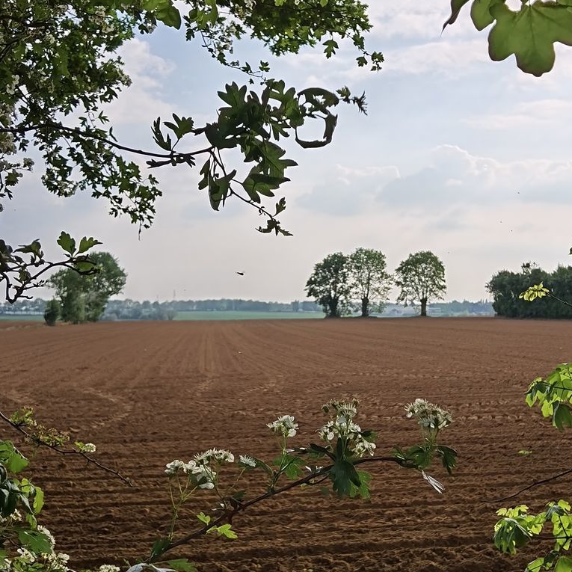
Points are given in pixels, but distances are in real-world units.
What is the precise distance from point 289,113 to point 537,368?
2854 centimetres

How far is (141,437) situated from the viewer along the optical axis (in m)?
15.7

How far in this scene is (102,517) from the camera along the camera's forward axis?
9.69 metres

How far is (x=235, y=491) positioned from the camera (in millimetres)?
1906

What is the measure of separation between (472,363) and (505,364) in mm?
2083

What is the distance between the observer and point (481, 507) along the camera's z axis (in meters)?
9.50

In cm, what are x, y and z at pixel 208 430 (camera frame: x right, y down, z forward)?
(-197, 379, 1633)

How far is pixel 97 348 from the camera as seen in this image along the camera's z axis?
4584cm

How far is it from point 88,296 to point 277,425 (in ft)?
259

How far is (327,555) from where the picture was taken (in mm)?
8110

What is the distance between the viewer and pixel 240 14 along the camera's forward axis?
4120 millimetres

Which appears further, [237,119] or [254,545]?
[254,545]

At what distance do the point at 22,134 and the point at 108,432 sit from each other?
1477 centimetres

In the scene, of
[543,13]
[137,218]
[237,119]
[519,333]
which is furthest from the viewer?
[519,333]

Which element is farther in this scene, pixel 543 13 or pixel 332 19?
pixel 332 19

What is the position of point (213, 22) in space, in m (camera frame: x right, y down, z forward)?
(-0.28, -1.04, 2.39)

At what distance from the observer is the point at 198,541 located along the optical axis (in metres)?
8.84

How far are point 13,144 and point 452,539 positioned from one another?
7776 mm

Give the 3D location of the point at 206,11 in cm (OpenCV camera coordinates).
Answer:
(-31, -111, 247)

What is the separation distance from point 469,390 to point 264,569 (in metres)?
15.9

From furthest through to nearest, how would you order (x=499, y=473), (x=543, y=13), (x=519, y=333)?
(x=519, y=333), (x=499, y=473), (x=543, y=13)

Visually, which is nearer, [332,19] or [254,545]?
[332,19]

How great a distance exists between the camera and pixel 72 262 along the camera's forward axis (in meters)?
1.99
